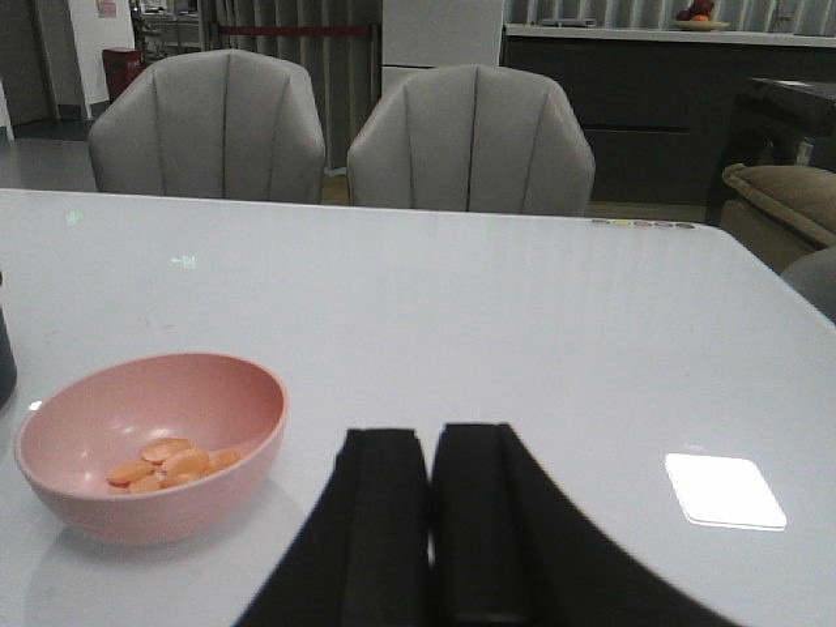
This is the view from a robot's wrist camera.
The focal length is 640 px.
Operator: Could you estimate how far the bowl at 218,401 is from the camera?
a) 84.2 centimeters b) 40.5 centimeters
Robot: b) 40.5 centimeters
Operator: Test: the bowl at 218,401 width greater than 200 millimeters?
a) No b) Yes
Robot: a) No
